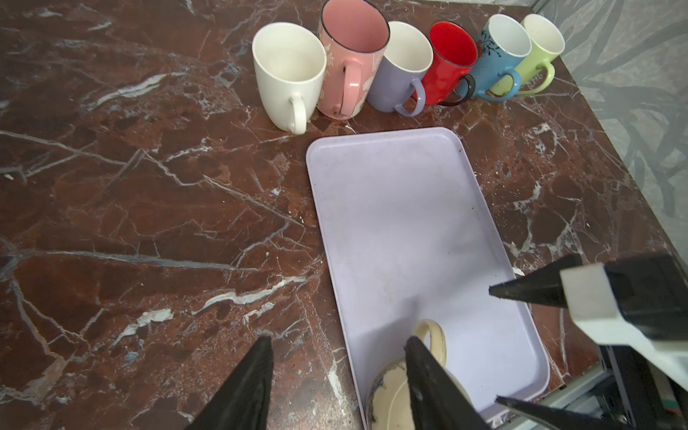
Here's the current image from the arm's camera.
<question>Does the lavender rectangular tray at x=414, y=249 lie closer than 0.2 m to the tips of the claw?</question>
<answer>nope</answer>
<question>Is the beige mug at x=388, y=405 inside 0.09 m of the manipulator's finger tips?</question>
<answer>nope</answer>
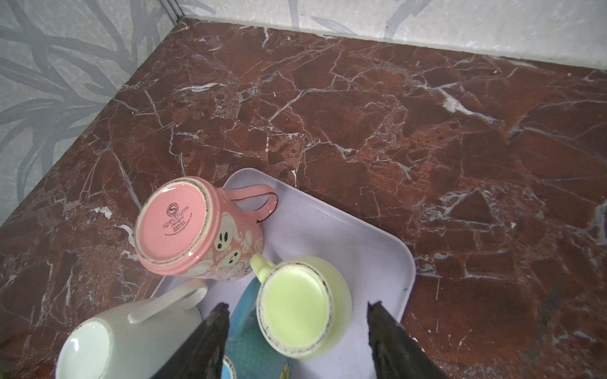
<question>Does the mug handle at x=146, y=311 lie closer than 0.1 m to the tips of the claw?</question>
<answer>nope</answer>
<question>Is the pink ghost mug at x=199, y=237 inside 0.06 m of the manipulator's finger tips?</question>
<answer>nope</answer>
